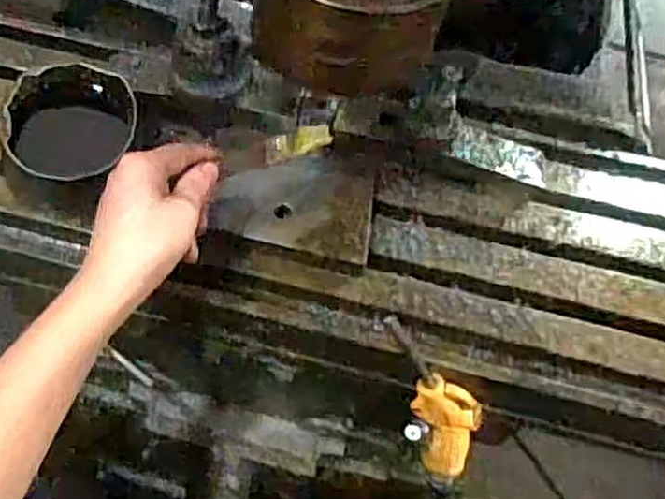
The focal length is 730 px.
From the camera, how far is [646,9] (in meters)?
1.85

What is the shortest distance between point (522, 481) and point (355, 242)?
39.88 inches

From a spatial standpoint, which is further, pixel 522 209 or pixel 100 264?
pixel 522 209

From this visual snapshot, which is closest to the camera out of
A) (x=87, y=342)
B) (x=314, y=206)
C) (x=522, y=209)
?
(x=87, y=342)

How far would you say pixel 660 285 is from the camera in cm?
61.1

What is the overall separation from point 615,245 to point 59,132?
44.3cm

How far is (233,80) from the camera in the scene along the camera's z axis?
0.55 meters

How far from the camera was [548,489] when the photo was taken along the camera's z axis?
1436 millimetres

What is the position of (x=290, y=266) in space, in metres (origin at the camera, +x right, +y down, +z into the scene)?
(-0.034, 0.011, 0.549)

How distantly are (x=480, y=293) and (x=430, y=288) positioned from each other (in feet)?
0.13

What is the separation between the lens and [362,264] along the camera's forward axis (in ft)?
1.82

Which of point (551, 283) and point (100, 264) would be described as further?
point (551, 283)

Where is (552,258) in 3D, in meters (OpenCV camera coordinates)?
(0.160, 0.003, 0.610)

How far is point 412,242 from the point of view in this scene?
586 mm

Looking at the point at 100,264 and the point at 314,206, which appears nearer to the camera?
the point at 100,264

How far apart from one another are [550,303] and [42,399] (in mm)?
376

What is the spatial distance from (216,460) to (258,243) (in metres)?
0.21

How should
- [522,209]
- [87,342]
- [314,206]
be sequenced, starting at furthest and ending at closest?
[522,209] → [314,206] → [87,342]

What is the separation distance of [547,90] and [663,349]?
229mm

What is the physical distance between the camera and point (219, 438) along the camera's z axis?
25.55 inches

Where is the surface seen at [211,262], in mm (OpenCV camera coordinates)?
(-90, 9, 536)

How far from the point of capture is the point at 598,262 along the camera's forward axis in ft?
2.03

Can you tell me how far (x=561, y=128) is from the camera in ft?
2.21
